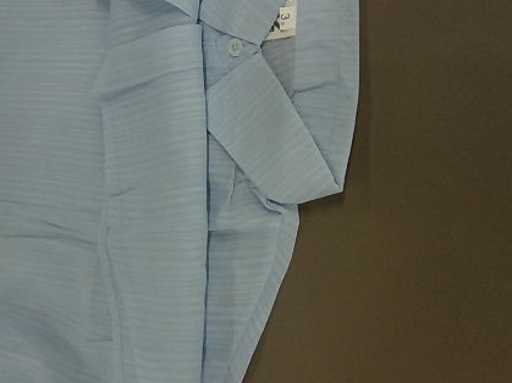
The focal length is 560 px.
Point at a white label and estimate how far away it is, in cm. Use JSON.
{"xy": [284, 28], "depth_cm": 36.3}
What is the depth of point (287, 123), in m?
0.352
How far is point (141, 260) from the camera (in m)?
0.382
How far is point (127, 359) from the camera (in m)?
0.378
